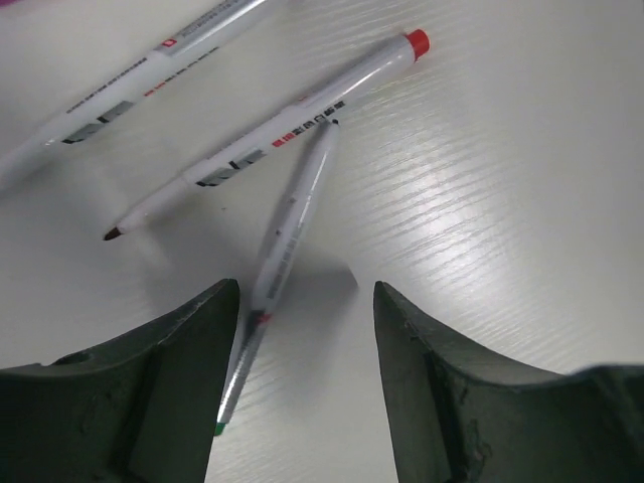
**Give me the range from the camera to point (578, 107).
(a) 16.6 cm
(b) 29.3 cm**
(a)

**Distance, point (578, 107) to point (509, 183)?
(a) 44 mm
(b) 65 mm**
(a)

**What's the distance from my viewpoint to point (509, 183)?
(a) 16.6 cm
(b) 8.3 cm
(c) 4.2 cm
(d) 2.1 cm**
(a)

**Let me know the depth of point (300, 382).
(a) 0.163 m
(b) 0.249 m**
(a)

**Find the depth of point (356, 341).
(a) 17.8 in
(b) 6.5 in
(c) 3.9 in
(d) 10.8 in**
(b)

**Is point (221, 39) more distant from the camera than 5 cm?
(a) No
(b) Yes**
(b)

